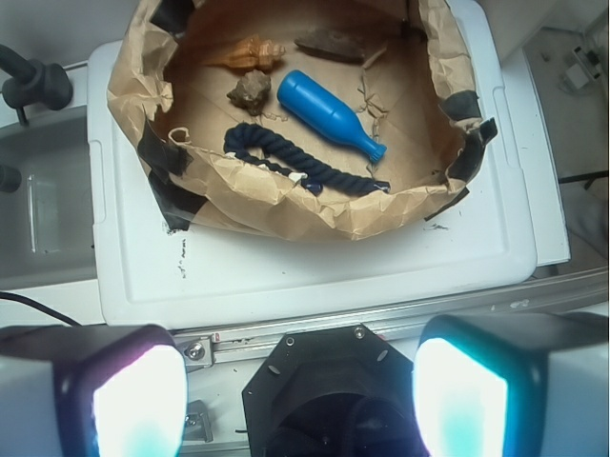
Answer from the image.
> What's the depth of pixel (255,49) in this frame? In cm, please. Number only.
27.7
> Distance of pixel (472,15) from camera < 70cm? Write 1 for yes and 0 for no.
1
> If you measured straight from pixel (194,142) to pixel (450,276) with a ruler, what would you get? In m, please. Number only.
0.266
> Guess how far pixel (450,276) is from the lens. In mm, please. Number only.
278
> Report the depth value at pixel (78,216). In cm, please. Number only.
30.9
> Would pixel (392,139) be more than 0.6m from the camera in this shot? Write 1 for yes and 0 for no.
0
